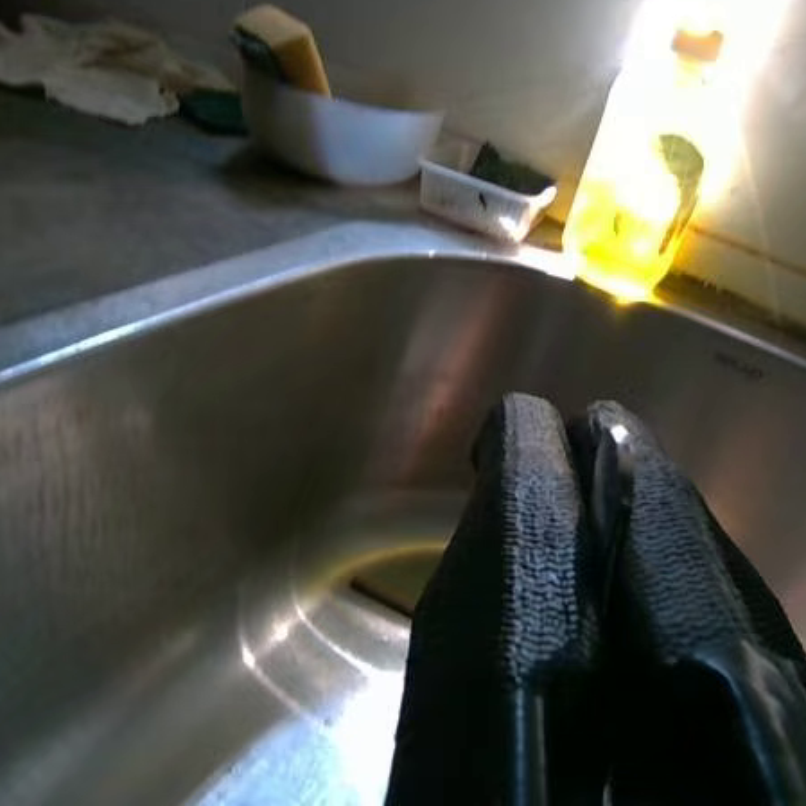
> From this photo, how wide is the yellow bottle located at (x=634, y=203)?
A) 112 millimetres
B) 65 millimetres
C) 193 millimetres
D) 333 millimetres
B) 65 millimetres
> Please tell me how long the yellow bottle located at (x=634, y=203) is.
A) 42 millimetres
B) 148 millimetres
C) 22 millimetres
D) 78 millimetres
B) 148 millimetres
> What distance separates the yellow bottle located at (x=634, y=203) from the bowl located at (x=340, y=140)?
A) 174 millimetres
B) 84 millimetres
A) 174 millimetres
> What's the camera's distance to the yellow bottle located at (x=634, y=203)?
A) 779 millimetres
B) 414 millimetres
B) 414 millimetres
